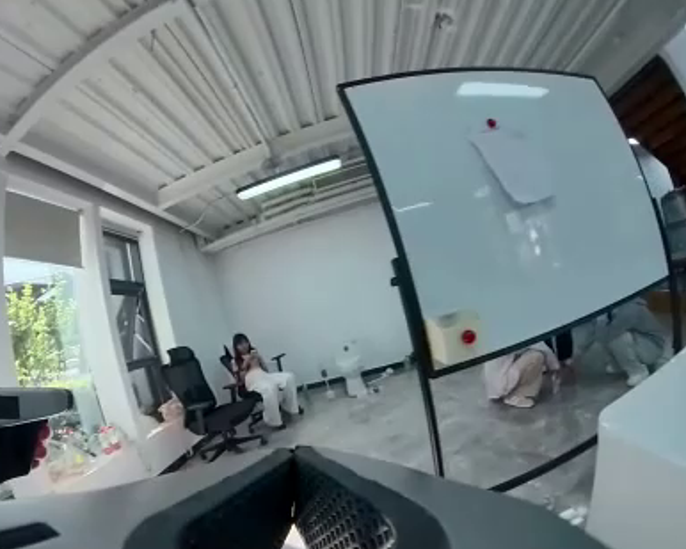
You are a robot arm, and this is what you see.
From where the picture was taken, point <464, 324> is about 61.2 centimeters away.
Ranking point <118, 471> and point <274, 171> by depth, the farther comes out as point <274, 171>.
The z-distance from the camera to point <315, 409> is 283.3 centimeters.
Between point <100, 333> and point <427, 160>, the object deeper in the scene is point <100, 333>.
In this image, the depth of point <518, 270> is roughly 72.7 centimeters.
A string stretched from point <118, 471> to point <427, 160> would measure 251.0 centimeters.
